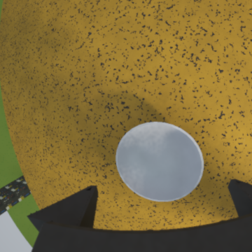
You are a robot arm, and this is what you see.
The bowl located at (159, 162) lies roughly 16.0cm from the fingertips.
